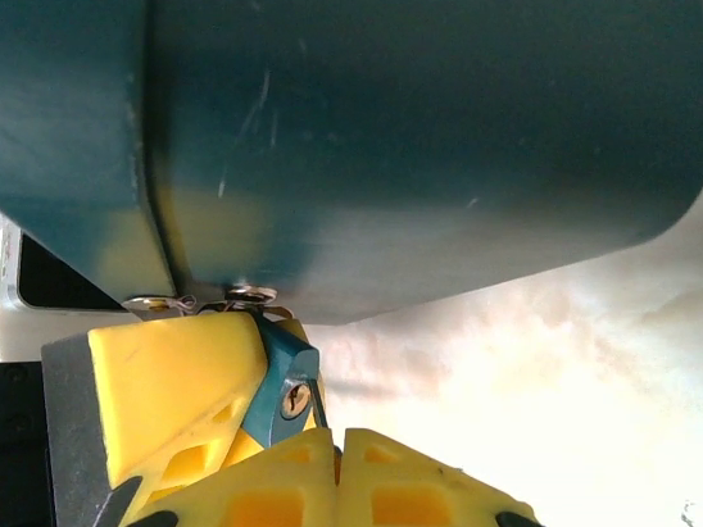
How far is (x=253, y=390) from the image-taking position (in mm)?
106

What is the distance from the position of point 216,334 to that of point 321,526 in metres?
0.055

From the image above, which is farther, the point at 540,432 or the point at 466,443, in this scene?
the point at 466,443

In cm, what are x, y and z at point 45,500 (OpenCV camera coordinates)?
(-8.2, 6.4, 13.1)

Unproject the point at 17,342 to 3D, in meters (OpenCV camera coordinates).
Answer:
(-0.110, 0.026, 0.161)

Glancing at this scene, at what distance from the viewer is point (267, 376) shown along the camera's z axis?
10.7 centimetres

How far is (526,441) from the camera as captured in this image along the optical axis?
0.153m

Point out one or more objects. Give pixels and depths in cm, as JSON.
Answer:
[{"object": "padlock", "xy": [286, 393], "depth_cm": 10.7}, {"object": "key", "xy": [317, 401], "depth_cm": 11.9}]

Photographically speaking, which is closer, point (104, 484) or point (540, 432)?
point (104, 484)

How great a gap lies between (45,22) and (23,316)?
14.5cm

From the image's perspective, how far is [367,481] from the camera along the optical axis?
71 mm

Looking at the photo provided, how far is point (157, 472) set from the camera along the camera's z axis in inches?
3.85

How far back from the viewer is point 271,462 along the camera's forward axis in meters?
0.076

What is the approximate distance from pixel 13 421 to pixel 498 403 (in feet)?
0.469

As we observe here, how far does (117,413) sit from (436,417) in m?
0.132

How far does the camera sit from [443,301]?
184 mm

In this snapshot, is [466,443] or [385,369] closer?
[466,443]

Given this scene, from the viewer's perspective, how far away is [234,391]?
103mm
